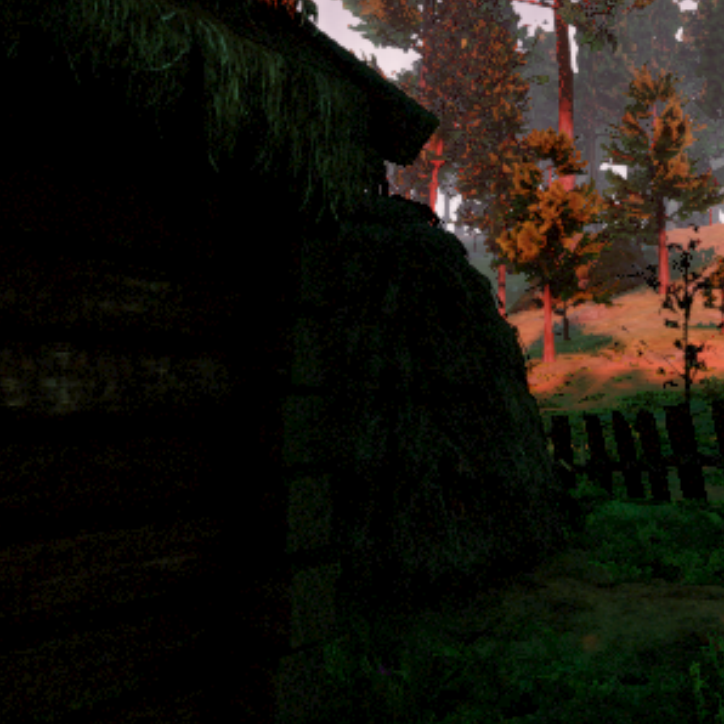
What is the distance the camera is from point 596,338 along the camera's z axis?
46.6 metres

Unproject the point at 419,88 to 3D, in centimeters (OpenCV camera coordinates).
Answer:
(562, -2727, 7392)

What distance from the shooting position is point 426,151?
6581 centimetres

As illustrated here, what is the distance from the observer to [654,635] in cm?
493

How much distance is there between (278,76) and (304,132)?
0.94 ft

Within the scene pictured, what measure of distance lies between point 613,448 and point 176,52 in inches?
757

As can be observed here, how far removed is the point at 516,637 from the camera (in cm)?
507

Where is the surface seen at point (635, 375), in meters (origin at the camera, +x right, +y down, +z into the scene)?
(11.10, 0.19, 33.66)

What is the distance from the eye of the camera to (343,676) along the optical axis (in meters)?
4.91

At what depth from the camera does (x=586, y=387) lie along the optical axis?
111ft

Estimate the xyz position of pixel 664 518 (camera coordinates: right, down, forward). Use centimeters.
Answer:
(318, 155, 906)

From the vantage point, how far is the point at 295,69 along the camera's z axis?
343 centimetres

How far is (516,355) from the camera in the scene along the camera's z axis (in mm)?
6604

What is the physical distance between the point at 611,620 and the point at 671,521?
14.2 feet

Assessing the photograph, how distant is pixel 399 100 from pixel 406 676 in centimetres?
313

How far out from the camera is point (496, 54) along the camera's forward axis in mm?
62259
